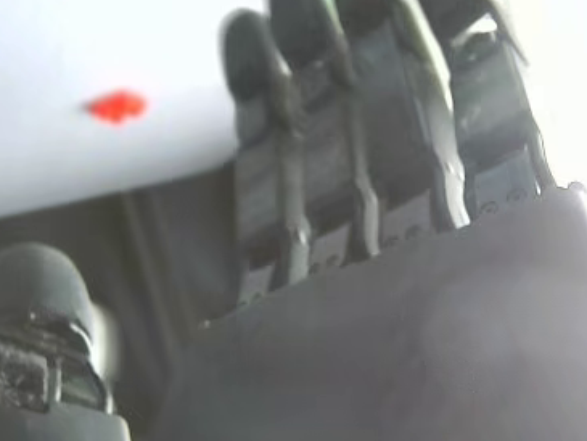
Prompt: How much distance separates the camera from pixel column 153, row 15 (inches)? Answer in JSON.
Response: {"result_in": 12.1}

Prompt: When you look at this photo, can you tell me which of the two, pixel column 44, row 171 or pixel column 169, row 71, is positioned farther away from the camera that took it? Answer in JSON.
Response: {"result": "pixel column 44, row 171"}

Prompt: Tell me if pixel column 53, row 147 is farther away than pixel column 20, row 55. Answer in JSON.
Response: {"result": true}

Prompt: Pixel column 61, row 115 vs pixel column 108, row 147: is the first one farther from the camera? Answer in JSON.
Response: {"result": false}

